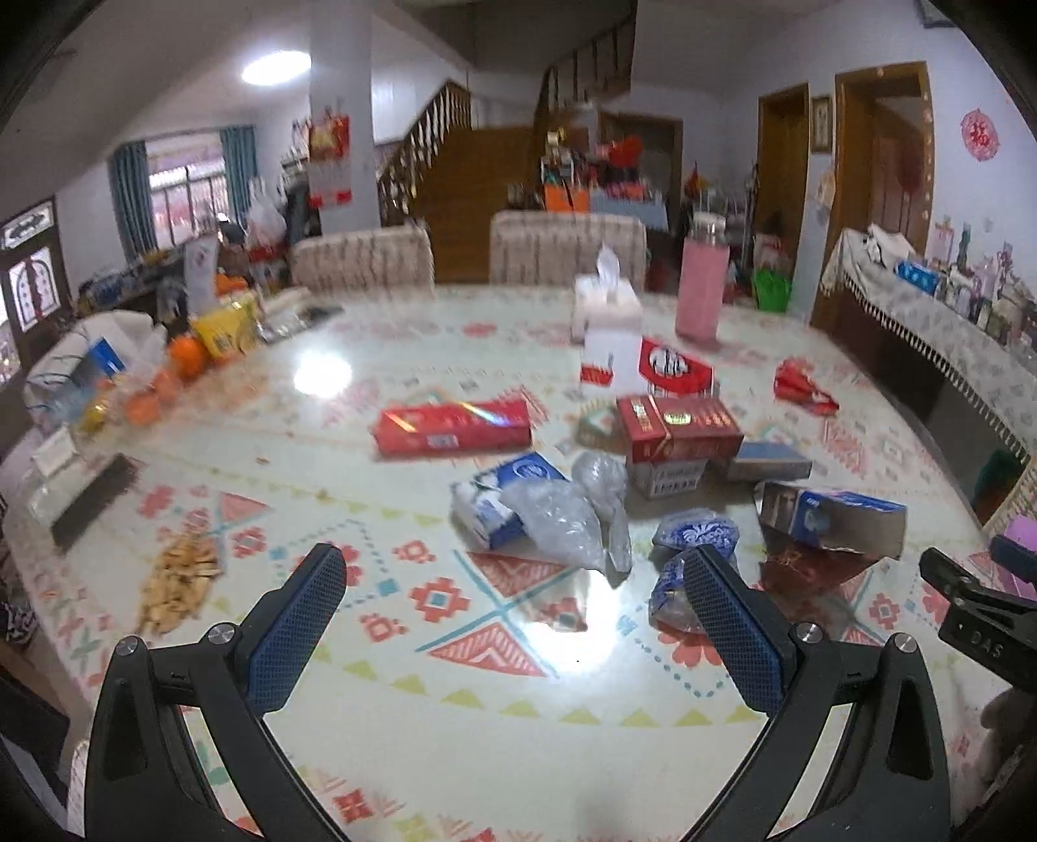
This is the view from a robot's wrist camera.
<question>Quick one: is the red box @ (433, 428) under 0.71 inches wide? True or false?</question>
<answer>false</answer>
<question>Identify whichever of the red box @ (433, 428) and the tall pink cup @ (704, 267) lies farther from the camera.</question>
<answer>tall pink cup</answer>
<question>Please estimate the real-world length of the red box @ (433, 428), taking its longest visible dimension. Measure in inches. Leave out the unit.</question>
<answer>5.4</answer>
<question>I'd like to know the distance between the red box @ (433, 428) and the tall pink cup @ (704, 267). Measure in inches. Leave out the unit.</question>
<answer>17.0</answer>
<question>Quick one: depth of the white tissue box @ (621, 311), in inches? Leave out the unit.</question>
<answer>19.6</answer>
